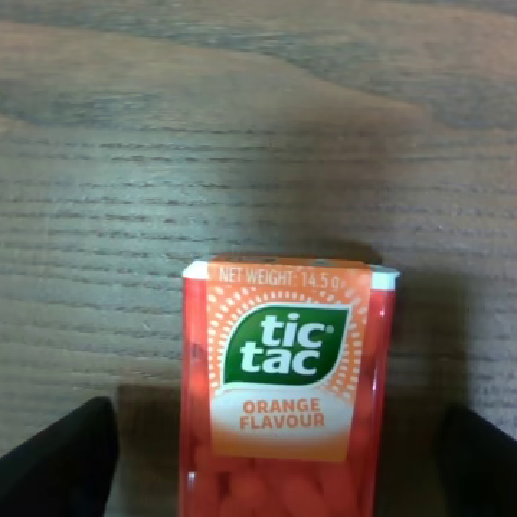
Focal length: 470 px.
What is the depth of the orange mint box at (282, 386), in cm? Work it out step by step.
Real size ≈ 3.5 cm
Edges: (184, 385), (382, 389)
Size in pixels = √((382 - 184)² + (389 - 385)²) = 198 px
Depth = focal length · real size / size in pixels = 470 · 3.5 / 198 = 8.3 cm
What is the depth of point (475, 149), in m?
0.093
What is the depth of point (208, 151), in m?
0.094
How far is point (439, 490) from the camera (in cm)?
6.9
